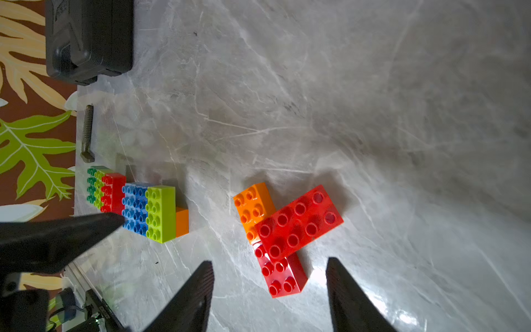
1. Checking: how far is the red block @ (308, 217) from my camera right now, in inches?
6 inches
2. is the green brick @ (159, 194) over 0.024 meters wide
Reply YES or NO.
YES
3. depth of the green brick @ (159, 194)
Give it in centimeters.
23 centimeters
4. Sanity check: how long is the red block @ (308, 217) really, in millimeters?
64 millimeters
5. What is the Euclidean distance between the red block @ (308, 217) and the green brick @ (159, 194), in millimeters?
185 millimeters
